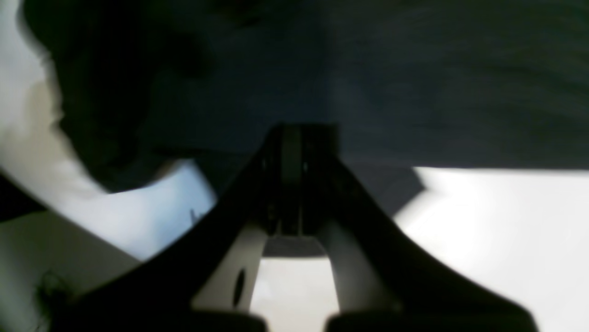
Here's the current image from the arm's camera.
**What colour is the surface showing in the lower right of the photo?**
It is white.

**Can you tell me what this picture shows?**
A dim, blurry close-up of dark fabric-like material lying over a white surface, with a black gripper reaching in from the bottom.

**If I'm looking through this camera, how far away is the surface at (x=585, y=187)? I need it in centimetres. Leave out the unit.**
12.9

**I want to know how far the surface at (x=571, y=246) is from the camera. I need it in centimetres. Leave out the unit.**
13.8

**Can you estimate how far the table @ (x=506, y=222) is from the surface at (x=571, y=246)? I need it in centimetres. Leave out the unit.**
3.6

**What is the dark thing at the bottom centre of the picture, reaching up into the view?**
Probably the camera's own gripper

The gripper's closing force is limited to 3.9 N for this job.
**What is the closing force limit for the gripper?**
3.9 N

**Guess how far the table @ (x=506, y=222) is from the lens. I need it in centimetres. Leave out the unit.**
14.4

